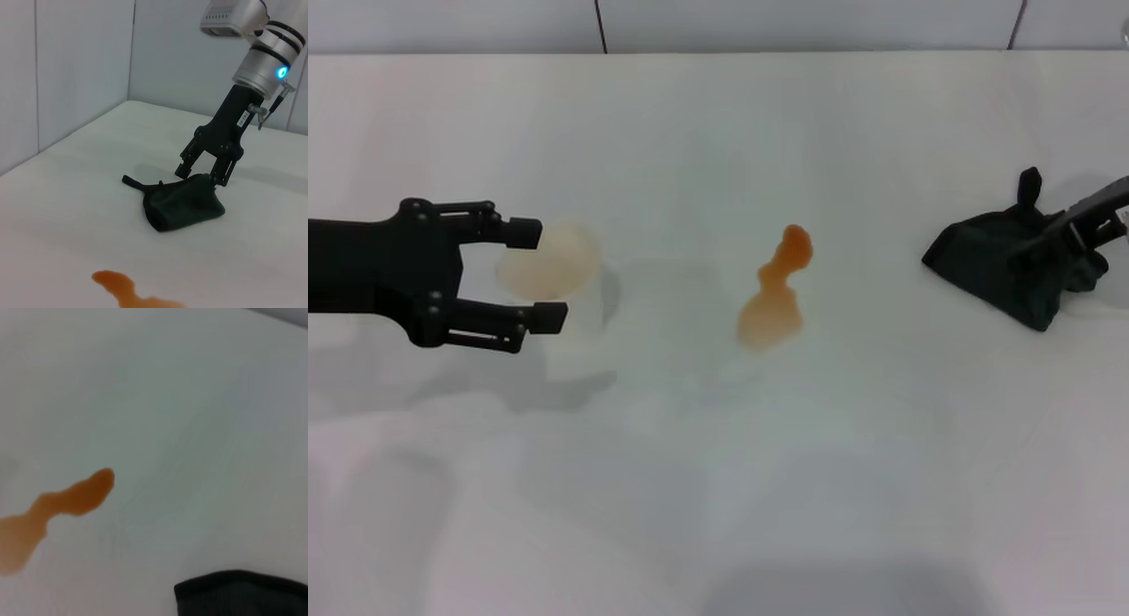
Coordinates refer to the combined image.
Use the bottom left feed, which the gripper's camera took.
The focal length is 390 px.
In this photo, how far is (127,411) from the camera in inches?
13.96

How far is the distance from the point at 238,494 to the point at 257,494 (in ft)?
0.044

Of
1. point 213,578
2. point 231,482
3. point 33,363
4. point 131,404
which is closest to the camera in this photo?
point 213,578

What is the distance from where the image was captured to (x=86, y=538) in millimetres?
290

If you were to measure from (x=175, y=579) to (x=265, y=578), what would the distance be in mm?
58

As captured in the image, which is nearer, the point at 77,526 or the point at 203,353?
the point at 77,526

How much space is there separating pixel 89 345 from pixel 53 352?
3.9 cm

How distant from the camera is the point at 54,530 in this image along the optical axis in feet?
0.978

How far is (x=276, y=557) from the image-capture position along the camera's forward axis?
0.259 meters

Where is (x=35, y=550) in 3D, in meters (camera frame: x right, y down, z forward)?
(-0.088, 0.066, 0.291)

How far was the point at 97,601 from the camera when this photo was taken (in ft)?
0.857

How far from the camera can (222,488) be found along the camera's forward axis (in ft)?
0.966

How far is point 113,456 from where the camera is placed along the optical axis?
0.329 meters

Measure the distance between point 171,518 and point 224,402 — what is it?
119 millimetres

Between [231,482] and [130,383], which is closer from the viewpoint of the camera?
[231,482]

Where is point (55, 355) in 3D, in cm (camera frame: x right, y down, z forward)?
(-10.4, -11.3, 41.6)

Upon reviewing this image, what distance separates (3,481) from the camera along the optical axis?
1.093 ft
